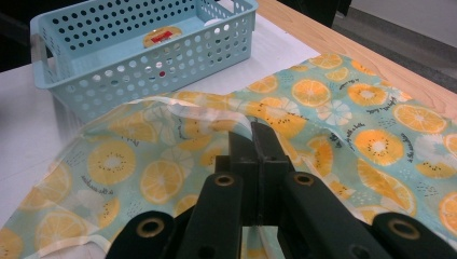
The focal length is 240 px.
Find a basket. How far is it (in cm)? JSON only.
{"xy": [101, 72], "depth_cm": 26.7}
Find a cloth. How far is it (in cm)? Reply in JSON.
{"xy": [360, 136], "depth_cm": 26.9}
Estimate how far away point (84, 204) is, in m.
0.241
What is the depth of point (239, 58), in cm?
37.2
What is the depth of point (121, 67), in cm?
28.5
